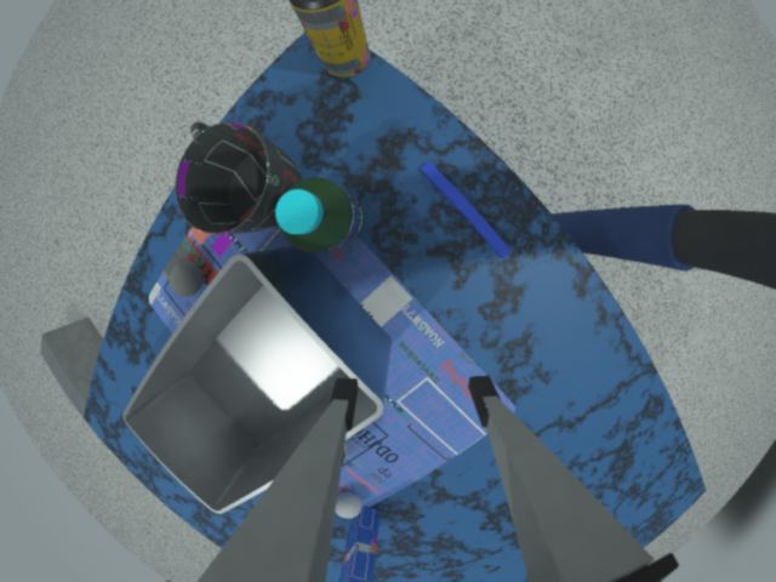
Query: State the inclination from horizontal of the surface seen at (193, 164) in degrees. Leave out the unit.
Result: 89
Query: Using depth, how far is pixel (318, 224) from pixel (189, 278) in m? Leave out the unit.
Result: 0.20
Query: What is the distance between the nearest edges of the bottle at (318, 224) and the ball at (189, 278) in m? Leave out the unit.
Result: 0.14
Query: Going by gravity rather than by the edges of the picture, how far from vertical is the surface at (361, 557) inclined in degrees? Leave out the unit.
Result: 0
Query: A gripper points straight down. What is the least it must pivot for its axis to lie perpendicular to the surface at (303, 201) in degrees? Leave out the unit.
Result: 0
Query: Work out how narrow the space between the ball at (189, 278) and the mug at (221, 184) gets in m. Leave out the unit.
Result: 0.07
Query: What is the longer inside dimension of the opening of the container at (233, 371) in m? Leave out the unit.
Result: 0.25
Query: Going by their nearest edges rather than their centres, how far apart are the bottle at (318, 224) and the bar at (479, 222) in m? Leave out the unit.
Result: 0.07
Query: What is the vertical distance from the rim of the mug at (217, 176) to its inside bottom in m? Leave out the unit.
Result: 0.09
